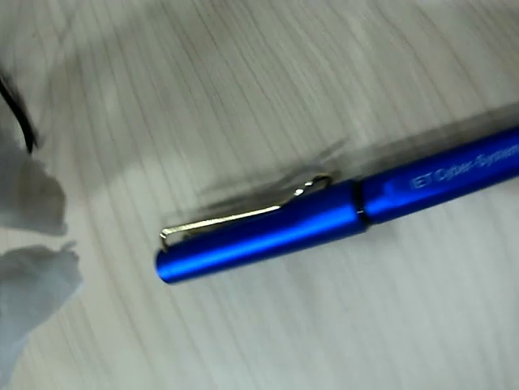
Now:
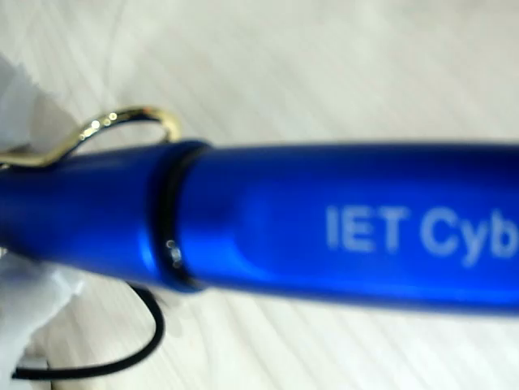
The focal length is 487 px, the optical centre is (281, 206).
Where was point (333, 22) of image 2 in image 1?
out of view
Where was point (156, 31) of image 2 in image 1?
out of view
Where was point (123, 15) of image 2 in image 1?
out of view
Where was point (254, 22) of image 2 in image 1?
out of view
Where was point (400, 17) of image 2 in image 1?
out of view
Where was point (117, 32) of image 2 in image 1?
out of view
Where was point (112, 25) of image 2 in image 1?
out of view
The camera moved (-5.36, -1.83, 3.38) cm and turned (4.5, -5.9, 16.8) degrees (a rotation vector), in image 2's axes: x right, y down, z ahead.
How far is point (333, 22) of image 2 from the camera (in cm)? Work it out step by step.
Same point in image 1: out of view, so can't triangulate
Depth ≈ 7.0 cm
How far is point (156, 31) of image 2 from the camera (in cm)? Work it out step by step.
Same point in image 1: out of view, so can't triangulate
Depth ≈ 9.0 cm
